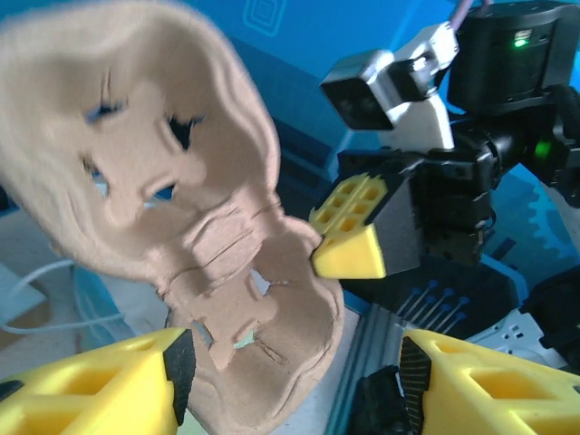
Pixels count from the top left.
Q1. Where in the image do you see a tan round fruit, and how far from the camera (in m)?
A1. not in the image

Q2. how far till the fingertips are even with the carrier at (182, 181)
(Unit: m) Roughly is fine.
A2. 0.10 m

